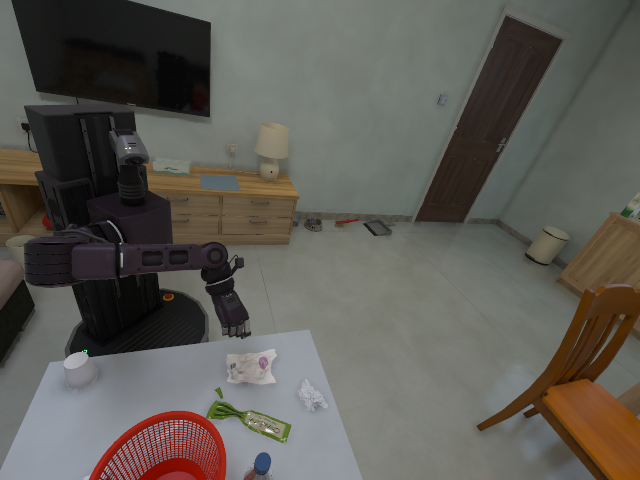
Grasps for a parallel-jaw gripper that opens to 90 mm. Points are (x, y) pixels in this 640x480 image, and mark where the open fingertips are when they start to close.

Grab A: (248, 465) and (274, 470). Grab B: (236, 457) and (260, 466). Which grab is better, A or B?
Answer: A

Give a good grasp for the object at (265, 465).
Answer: [[248, 465], [273, 471]]

